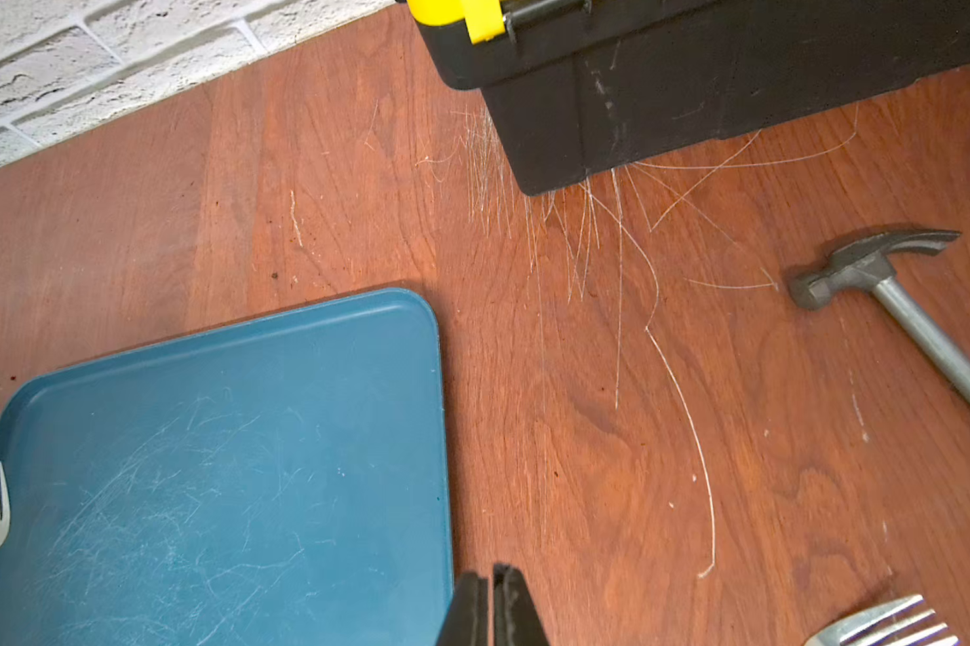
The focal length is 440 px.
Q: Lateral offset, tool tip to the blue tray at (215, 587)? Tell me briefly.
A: 6.7 in to the left, more or less.
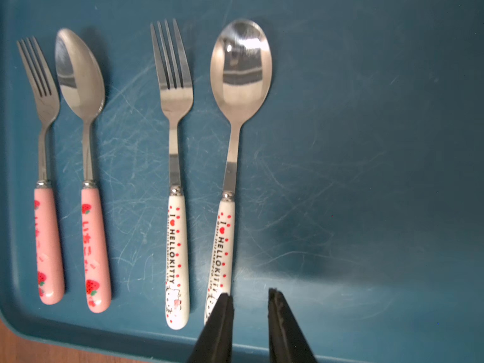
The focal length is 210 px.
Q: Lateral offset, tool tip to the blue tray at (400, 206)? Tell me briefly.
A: 3.4 in to the right, more or less.
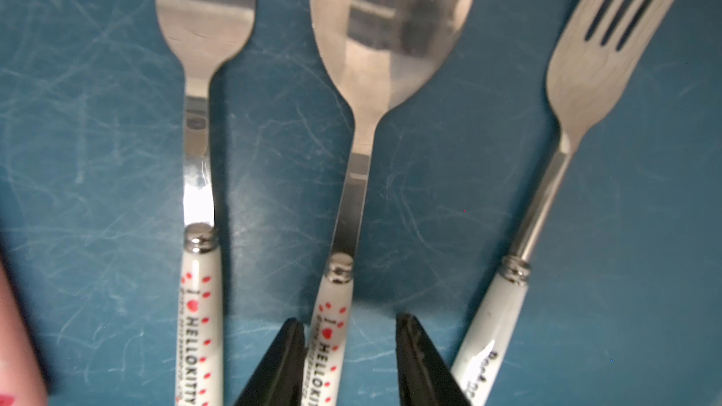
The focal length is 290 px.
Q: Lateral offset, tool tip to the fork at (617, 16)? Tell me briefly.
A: 2.8 in to the right, more or less.
